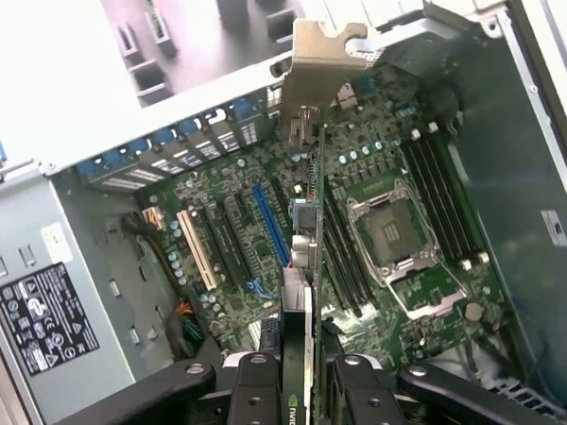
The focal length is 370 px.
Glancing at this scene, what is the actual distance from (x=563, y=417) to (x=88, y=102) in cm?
56.9

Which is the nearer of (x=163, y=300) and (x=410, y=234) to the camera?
(x=163, y=300)

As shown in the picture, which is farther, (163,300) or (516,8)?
(163,300)

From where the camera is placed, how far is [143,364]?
0.269 metres

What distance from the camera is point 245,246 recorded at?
396mm

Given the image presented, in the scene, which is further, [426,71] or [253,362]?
[426,71]

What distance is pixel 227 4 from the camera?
0.377 meters

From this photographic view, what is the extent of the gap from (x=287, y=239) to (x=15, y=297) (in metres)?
0.239

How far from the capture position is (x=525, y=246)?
336mm

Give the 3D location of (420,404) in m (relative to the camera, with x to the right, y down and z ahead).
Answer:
(0.035, 0.049, 0.093)

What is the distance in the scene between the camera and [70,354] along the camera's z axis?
0.246 metres

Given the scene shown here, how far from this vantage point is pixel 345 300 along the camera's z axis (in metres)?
0.396

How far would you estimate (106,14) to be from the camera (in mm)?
403

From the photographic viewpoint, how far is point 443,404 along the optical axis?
0.089m

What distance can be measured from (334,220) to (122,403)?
332 mm

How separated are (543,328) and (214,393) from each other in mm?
384

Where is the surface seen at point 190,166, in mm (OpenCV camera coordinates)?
(-96, -48, 386)
